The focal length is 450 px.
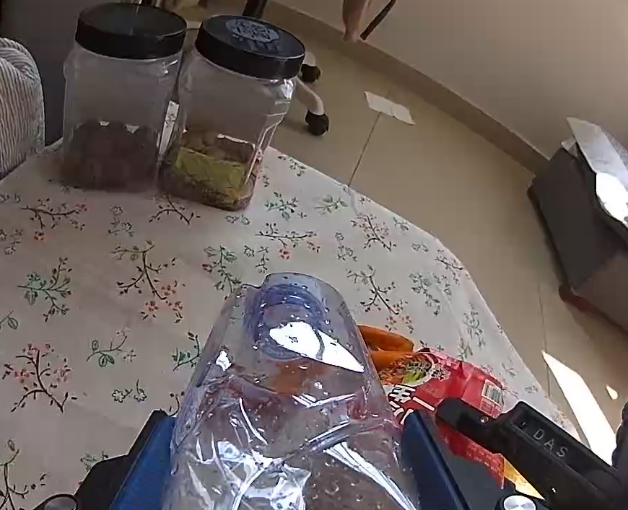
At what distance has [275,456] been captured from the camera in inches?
3.52

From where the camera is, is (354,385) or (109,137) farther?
(109,137)

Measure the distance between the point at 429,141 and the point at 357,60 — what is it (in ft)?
1.653

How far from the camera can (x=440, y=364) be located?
0.327 meters

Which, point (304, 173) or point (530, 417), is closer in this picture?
point (530, 417)

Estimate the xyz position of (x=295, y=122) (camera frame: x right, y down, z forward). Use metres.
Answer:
(-0.044, -0.341, 1.115)

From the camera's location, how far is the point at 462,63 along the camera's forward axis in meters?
1.561

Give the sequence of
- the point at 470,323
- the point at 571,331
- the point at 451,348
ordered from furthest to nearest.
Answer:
the point at 571,331 → the point at 470,323 → the point at 451,348

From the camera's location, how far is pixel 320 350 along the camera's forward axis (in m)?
0.125

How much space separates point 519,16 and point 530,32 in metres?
0.072

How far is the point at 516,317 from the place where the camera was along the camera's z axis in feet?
3.178

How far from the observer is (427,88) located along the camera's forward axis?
1638 mm

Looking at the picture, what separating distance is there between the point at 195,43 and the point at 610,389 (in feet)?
3.995

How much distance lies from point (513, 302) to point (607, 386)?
38.4cm

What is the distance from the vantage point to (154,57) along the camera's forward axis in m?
0.311

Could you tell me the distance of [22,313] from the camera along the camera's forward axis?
10.61 inches

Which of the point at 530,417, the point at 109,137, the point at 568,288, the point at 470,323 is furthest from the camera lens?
the point at 568,288

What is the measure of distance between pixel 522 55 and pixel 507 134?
1.109ft

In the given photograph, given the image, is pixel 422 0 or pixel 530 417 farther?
pixel 422 0

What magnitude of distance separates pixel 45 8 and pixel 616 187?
3.918 ft

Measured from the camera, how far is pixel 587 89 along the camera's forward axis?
142.9 cm

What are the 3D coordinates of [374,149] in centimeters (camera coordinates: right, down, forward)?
(16.8, -29.1, 119.6)

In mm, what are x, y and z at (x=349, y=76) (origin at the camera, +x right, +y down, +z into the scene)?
(129, -641, 1499)
